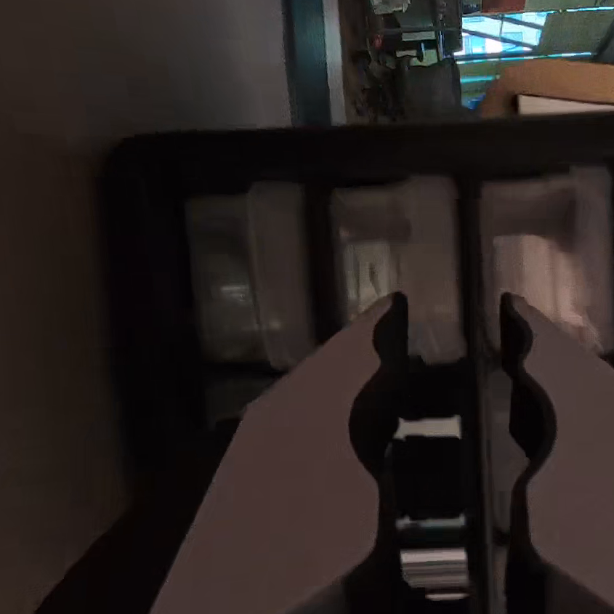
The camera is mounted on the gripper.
- From the camera's point of view, is the spot at pixel (11, 471) more than 40 cm away? Reply YES or NO.
= NO.
- In this picture, how far from the camera is the spot at pixel (280, 559)? Answer in centimeters. Number only.
= 7.3
- Which is nearer to us in this shot, the spot at pixel (66, 364) or the spot at pixel (301, 71)?
= spot at pixel (66, 364)
- Say the depth of the spot at pixel (400, 289). Answer in centimeters. Number only.
= 17.7
- Compute the depth of the spot at pixel (418, 571) in camera coordinates. Answer in centimeters. Number only.
= 18.5
